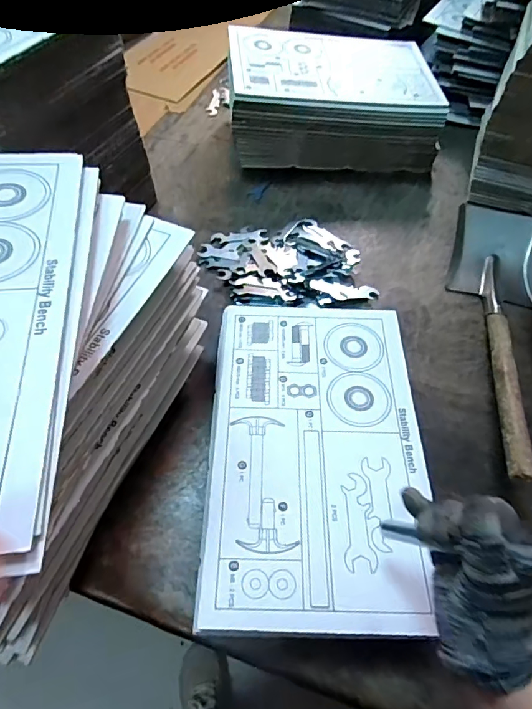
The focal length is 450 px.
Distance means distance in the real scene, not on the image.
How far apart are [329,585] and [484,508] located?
184 millimetres

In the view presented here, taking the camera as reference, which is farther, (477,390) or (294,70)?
(294,70)

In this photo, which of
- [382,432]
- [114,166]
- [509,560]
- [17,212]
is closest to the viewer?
[509,560]

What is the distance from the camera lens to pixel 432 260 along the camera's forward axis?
0.740 meters

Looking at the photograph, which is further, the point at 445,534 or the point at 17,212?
the point at 17,212

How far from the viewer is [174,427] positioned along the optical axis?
1.899 feet

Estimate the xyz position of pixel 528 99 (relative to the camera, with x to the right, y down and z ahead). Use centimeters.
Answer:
(40.0, -38.8, 68.3)

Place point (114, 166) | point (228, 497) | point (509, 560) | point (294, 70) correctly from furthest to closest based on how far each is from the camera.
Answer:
point (294, 70)
point (114, 166)
point (228, 497)
point (509, 560)

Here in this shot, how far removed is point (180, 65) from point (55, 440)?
3.685 feet

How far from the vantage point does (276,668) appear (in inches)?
16.42

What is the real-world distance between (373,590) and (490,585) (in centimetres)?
14.5

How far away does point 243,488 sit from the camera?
0.463 m

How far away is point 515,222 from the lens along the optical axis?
2.554 ft

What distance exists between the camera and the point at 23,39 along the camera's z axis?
472mm

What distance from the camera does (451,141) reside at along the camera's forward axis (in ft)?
3.118

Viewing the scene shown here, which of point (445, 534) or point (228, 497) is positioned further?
point (228, 497)

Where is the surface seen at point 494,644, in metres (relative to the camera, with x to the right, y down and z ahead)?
(0.145, 0.184, 0.285)

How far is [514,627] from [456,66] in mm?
1043

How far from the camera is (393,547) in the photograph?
42.8 cm

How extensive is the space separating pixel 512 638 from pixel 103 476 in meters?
0.365

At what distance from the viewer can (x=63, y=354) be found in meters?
0.312

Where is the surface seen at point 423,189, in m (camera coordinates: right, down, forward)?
(0.300, -0.315, 0.854)

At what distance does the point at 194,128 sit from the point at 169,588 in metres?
0.862
